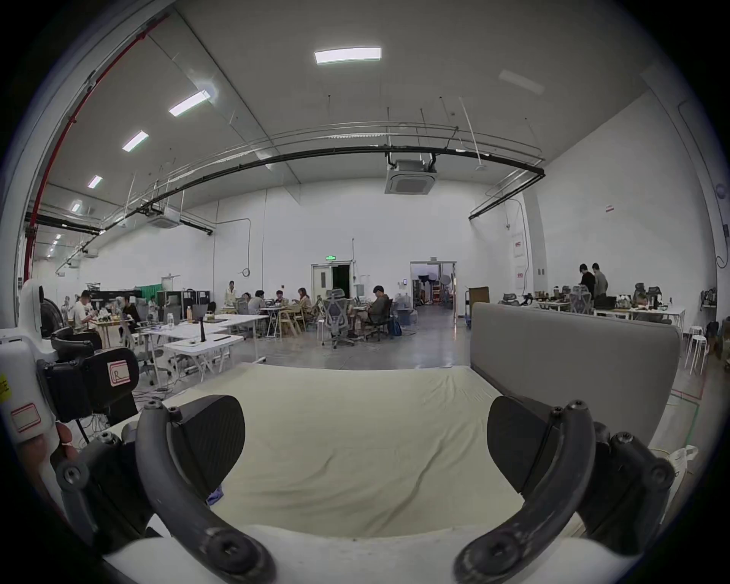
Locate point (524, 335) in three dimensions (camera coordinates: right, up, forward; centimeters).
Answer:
(80.0, -21.7, 88.3)

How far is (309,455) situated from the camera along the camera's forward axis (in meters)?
0.662

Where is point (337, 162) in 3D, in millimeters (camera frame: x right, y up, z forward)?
(-899, 4311, 6324)

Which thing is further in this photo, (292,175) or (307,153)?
(292,175)

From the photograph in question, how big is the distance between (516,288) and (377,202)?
20.506 ft

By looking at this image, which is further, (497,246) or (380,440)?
(497,246)

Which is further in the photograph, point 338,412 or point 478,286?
point 478,286

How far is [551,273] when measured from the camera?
229.44 inches

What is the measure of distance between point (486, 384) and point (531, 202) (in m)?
8.237

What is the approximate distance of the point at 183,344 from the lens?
124.8cm

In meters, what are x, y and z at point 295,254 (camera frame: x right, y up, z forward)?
(-2.559, 1.374, 7.606)

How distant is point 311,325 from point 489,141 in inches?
300.56

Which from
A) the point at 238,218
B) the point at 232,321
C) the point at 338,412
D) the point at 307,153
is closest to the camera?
the point at 338,412

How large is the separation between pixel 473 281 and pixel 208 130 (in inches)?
380.61

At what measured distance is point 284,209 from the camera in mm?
7624

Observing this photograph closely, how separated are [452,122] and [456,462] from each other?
20.783 feet

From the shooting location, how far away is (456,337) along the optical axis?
4.782m

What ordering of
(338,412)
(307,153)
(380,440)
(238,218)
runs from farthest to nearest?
1. (238,218)
2. (307,153)
3. (338,412)
4. (380,440)

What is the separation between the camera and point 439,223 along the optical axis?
744.1cm

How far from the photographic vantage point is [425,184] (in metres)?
4.108

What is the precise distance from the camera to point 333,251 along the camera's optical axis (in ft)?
24.821

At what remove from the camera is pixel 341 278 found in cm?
759.7

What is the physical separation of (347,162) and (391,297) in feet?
16.022
